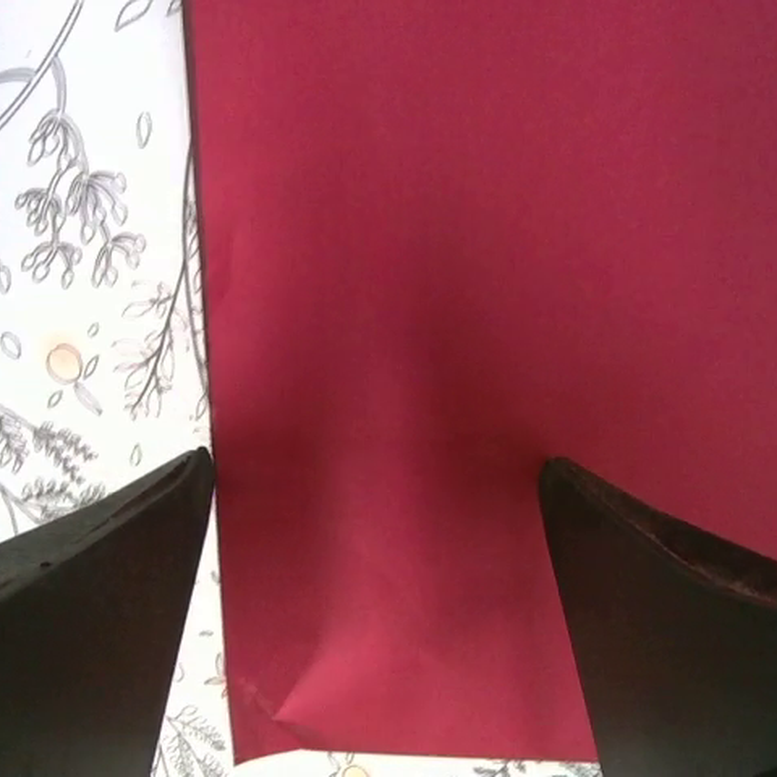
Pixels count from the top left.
The lateral shift required before the jaws line up with the red paper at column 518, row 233 is 32 mm to the right.
Projected onto the approach axis, the distance from the fingertips to the red paper comes to 36 mm.
